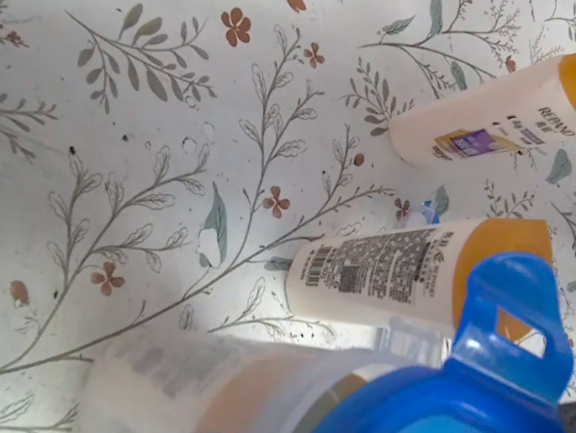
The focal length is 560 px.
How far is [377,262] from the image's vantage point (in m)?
0.217

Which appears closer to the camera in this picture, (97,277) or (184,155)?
(97,277)

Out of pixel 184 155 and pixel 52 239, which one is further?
pixel 184 155

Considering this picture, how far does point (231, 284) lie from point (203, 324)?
0.021 metres

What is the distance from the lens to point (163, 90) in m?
0.237

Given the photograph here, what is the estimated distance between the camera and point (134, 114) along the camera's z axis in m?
0.230

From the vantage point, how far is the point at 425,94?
0.323 metres

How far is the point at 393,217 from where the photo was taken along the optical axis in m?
0.303

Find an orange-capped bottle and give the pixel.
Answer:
[234, 392]

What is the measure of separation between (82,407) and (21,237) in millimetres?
62

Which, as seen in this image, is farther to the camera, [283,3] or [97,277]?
[283,3]

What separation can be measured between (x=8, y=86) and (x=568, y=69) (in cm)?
21.7

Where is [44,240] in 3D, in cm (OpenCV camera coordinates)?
(-9.1, 0.8, 20.8)

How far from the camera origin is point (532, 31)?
0.385m

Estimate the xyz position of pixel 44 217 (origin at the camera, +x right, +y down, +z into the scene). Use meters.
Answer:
(-0.091, 0.001, 0.209)

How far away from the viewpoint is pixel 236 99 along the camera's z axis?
0.840 feet

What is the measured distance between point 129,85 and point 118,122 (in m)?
0.016

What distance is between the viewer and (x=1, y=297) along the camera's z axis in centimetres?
19.9
